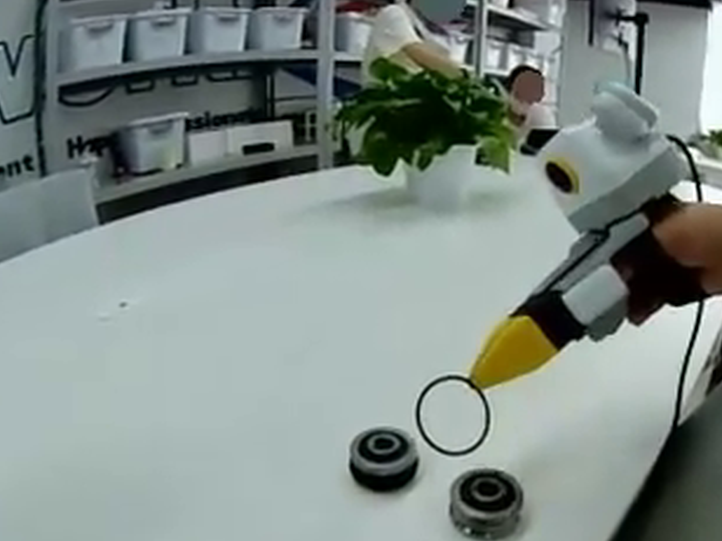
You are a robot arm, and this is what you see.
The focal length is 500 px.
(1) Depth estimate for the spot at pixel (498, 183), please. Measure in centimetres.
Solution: approximately 126.1 cm
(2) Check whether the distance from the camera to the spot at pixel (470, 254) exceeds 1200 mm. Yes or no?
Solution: no
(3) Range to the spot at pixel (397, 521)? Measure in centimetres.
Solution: approximately 25.6 cm
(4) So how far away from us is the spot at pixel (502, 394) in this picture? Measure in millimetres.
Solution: approximately 369 mm
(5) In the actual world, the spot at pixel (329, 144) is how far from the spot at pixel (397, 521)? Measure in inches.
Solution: approximately 107.2 in
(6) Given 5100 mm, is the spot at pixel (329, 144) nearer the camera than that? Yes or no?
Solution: yes
